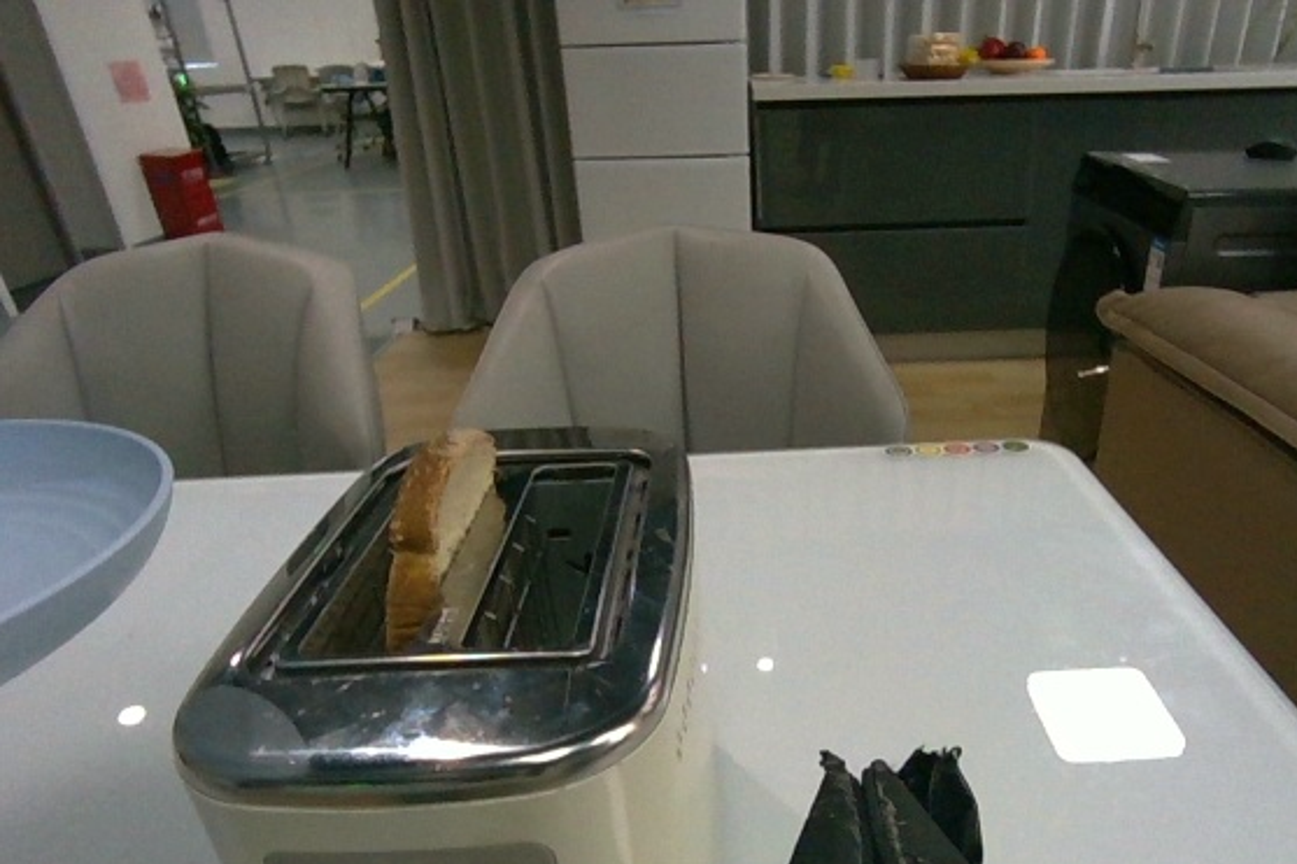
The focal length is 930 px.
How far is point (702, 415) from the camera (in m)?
1.065
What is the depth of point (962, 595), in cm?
66.4
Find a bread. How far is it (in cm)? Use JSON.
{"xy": [448, 483], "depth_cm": 33.0}
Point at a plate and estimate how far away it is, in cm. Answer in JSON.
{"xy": [84, 487], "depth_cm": 30.7}
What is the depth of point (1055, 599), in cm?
65.4
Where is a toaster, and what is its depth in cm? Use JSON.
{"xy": [457, 825], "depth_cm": 25.5}
